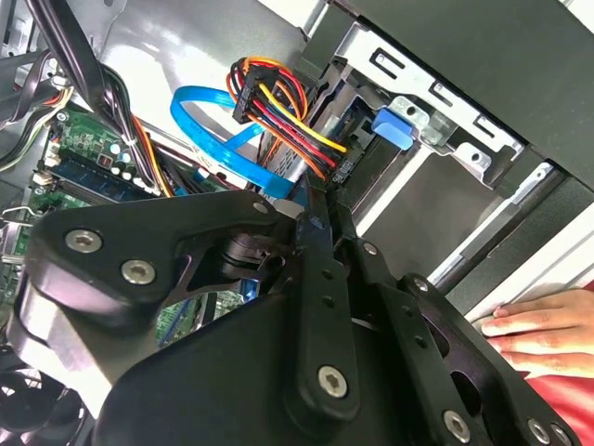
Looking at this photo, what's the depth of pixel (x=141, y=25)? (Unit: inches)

10.4 inches, roughly.

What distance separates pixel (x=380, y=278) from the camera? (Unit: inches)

About 4.6 inches from the camera.

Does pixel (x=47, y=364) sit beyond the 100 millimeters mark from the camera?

No.

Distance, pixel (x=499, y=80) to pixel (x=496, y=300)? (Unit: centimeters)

My estimate is 36.6 centimeters.

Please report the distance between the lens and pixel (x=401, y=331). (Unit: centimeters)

Somewhere near 8.7 centimeters.

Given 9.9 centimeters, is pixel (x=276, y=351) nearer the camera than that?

Yes.

